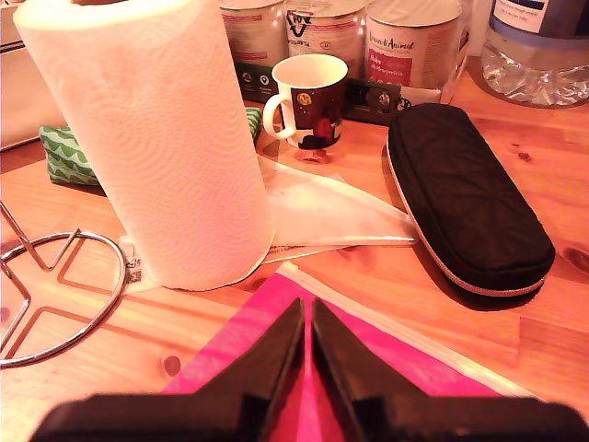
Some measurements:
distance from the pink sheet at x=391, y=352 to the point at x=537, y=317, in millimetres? 114 millimetres
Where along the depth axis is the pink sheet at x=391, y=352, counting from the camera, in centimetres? 29.9 centimetres
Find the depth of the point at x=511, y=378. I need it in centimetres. 28.0 centimetres
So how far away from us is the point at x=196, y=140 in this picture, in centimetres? 25.4 centimetres
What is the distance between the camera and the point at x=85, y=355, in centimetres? 31.4 centimetres
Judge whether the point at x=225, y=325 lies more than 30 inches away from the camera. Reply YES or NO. NO
